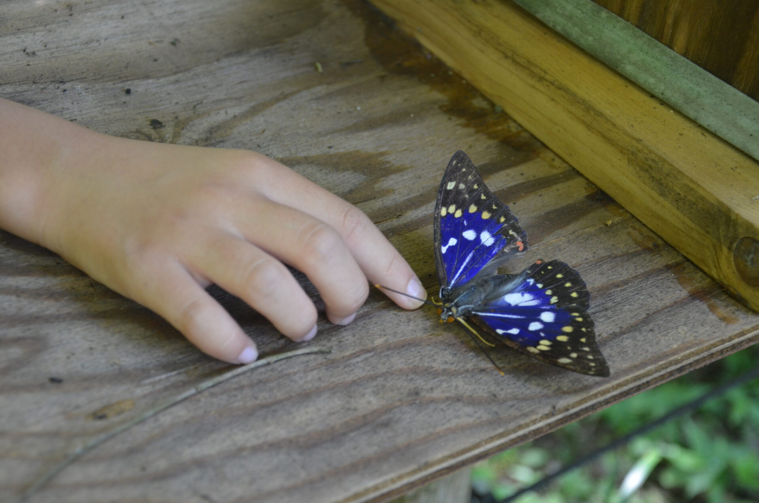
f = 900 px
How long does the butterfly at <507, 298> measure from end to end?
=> 9 centimeters
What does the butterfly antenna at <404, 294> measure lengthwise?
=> 2 centimeters
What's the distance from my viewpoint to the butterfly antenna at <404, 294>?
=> 31 centimeters
